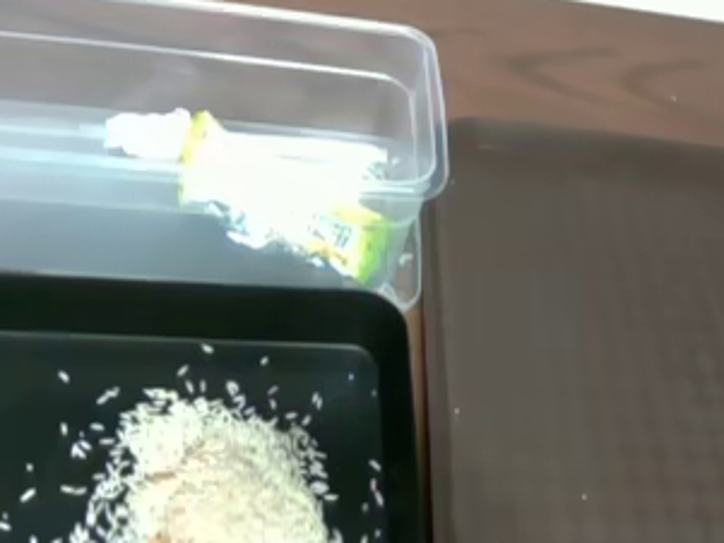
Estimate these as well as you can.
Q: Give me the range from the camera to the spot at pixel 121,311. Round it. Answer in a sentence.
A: The distance from the camera to the spot at pixel 121,311 is 41 centimeters.
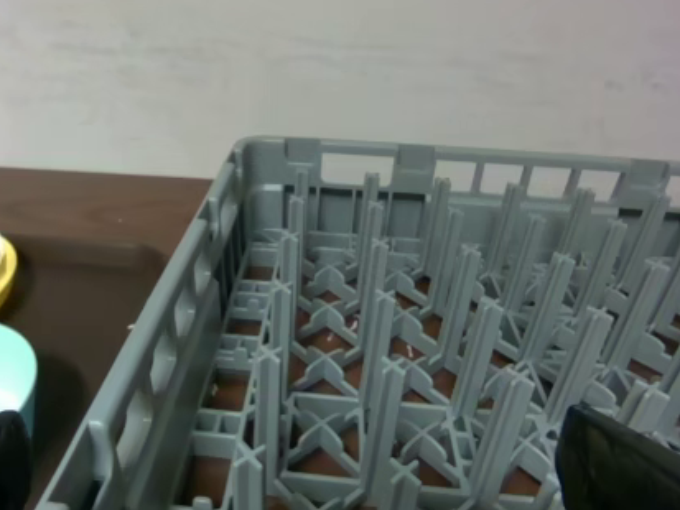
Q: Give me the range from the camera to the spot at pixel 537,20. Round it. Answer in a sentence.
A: The distance from the camera to the spot at pixel 537,20 is 54 centimeters.
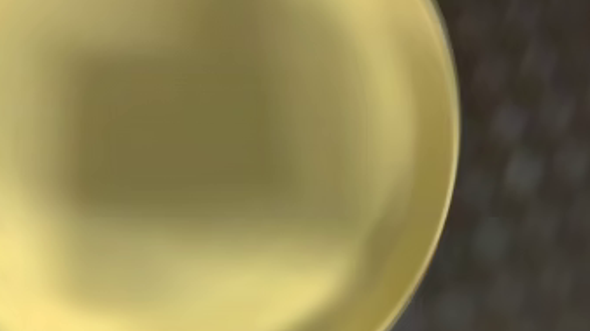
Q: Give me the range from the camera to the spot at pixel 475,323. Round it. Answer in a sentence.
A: The distance from the camera to the spot at pixel 475,323 is 19 centimeters.
